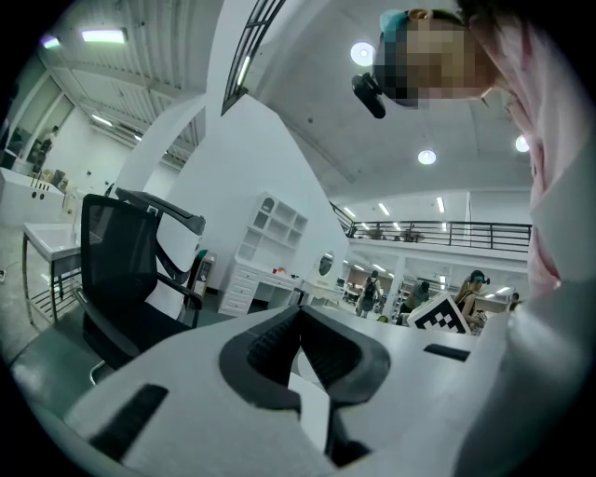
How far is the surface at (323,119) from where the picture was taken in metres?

~4.20 meters

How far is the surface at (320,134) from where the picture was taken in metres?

~4.90 meters

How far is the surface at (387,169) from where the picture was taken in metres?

~5.15 meters

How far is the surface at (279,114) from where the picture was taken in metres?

~4.52 meters

